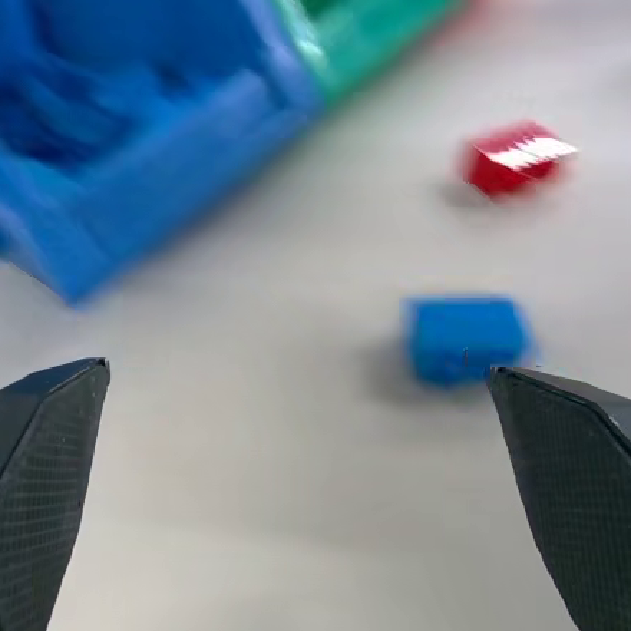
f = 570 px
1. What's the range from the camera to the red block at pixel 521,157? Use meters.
The depth is 0.205 m.
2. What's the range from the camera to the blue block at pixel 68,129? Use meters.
The depth is 0.230 m.
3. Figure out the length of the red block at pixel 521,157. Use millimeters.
Looks like 39 mm.
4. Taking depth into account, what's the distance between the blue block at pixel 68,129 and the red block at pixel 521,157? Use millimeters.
Roughly 177 mm.
